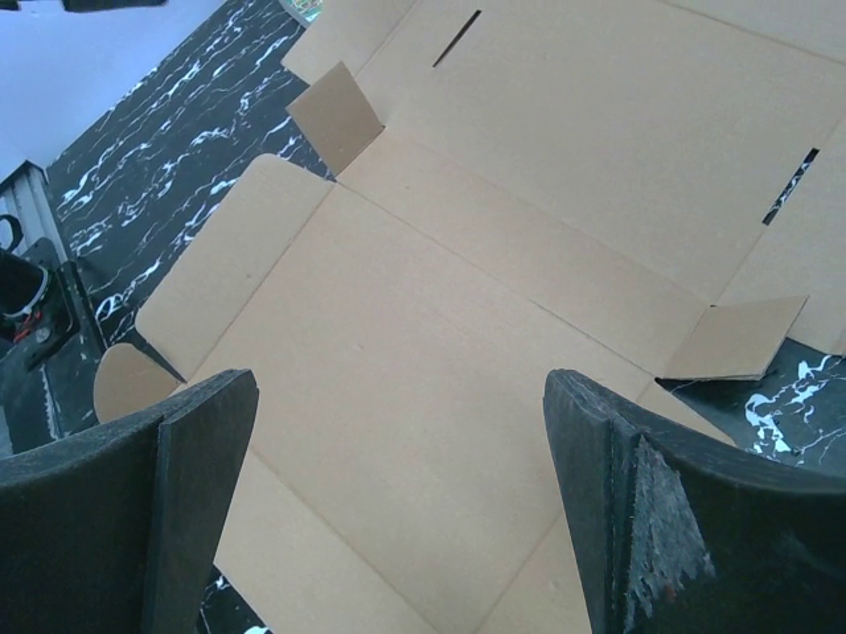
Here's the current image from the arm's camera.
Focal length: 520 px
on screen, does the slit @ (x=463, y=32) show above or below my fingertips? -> Above
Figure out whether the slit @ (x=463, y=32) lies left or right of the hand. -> Right
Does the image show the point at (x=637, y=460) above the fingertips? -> No
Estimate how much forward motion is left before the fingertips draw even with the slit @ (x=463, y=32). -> 347 mm
